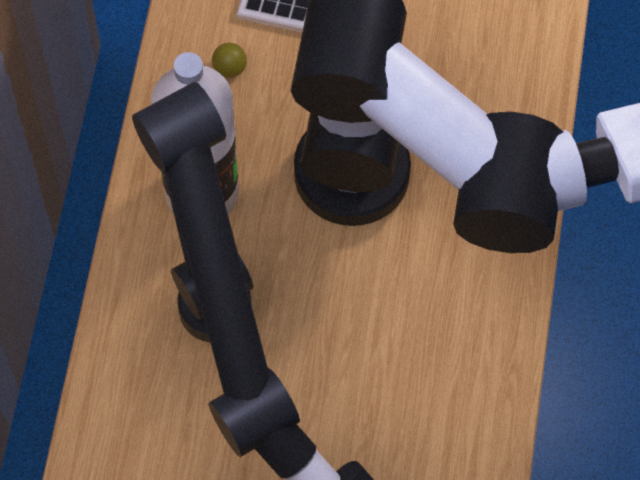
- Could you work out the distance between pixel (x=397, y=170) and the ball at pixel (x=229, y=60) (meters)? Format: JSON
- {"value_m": 0.25}
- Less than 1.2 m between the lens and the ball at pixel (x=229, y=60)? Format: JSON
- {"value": false}
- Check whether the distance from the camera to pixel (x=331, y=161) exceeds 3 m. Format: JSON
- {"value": false}
